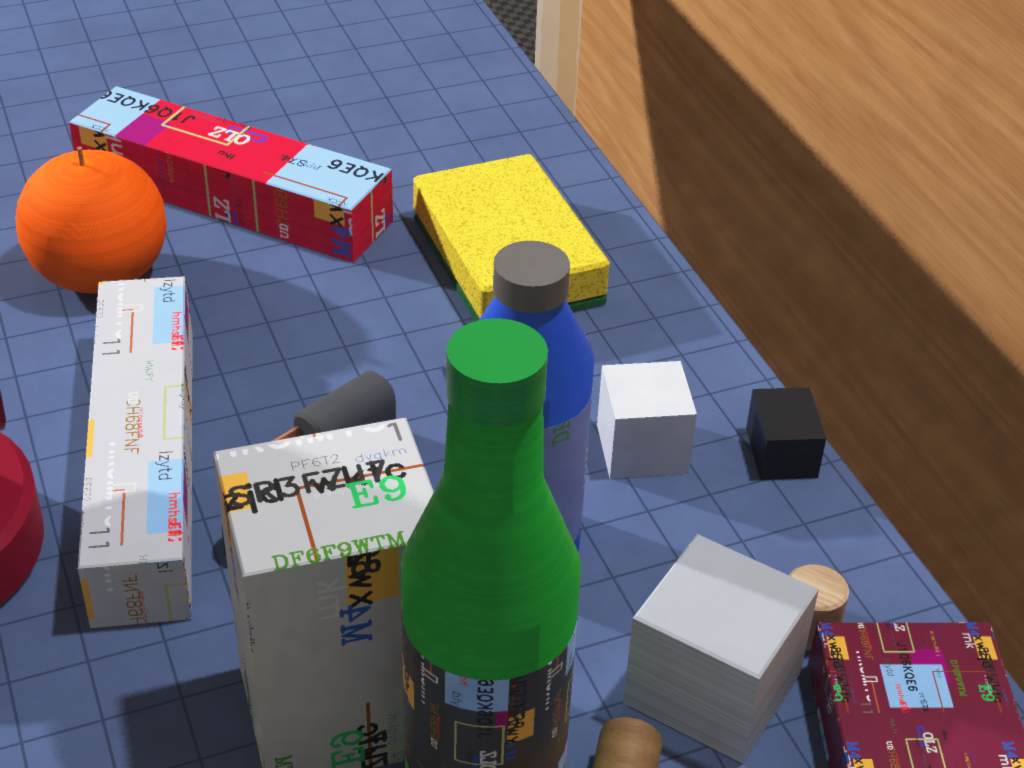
* **estimated 3D distance, the spot at pixel [218, 285] to the box near [139, 457]:** 180 millimeters
* **Distance (the spot at pixel [174, 273], the cube near [646, 419]):** 289 millimeters
* **distance from camera to the box near [139, 457]:** 724 millimeters
